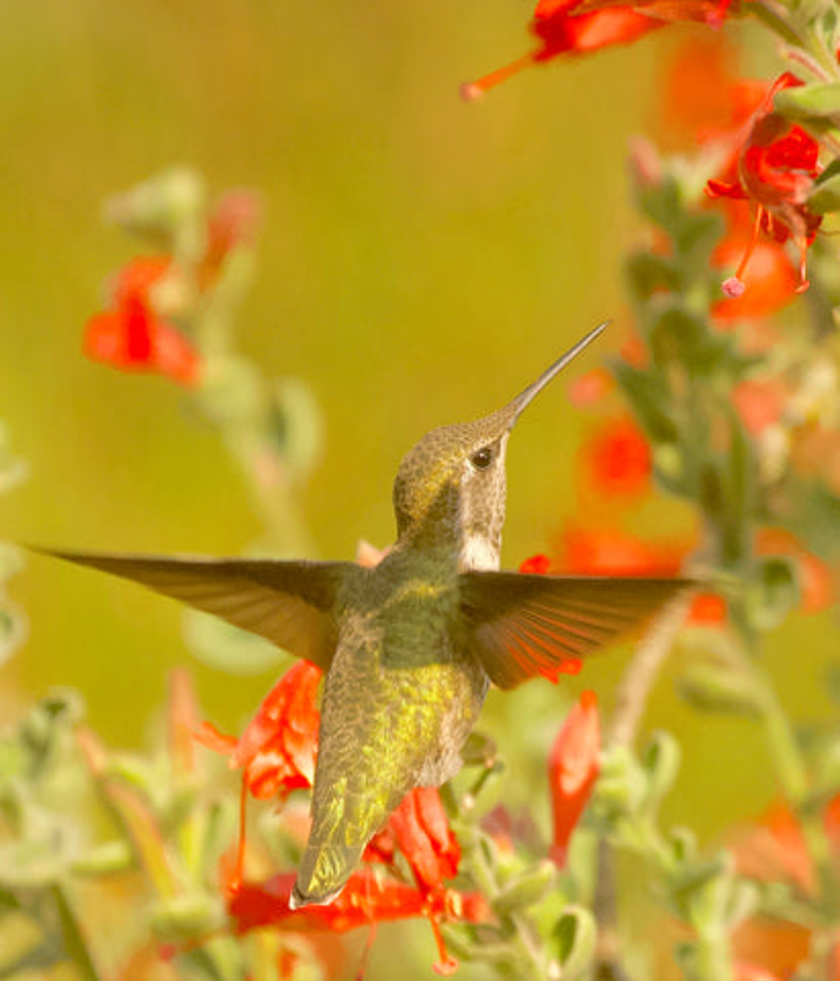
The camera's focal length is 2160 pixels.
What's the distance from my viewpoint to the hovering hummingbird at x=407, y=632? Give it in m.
0.334

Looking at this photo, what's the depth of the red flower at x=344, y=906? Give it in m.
0.336

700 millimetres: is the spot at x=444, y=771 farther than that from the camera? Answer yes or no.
no

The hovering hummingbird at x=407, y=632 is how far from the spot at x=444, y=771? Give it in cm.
2.5

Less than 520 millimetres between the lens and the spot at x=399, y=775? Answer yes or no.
yes

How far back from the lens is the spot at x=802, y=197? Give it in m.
0.295

